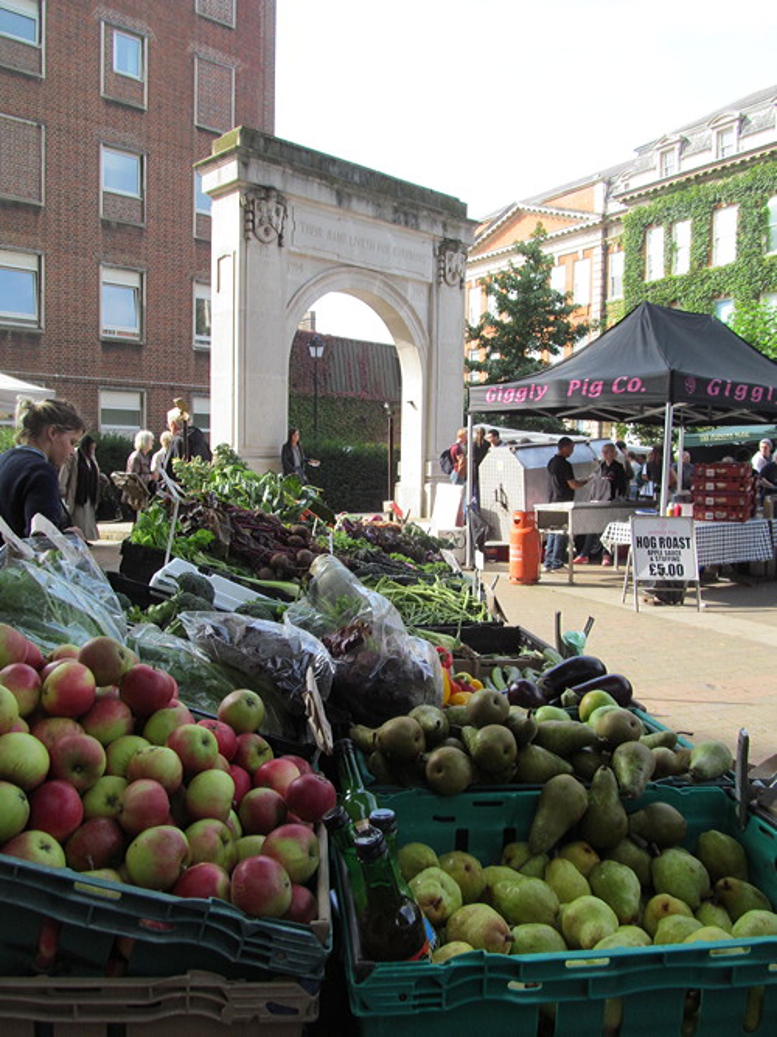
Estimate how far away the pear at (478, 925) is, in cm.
205.1
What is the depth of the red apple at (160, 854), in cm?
181.0
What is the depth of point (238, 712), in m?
2.48
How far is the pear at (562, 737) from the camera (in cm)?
272.3
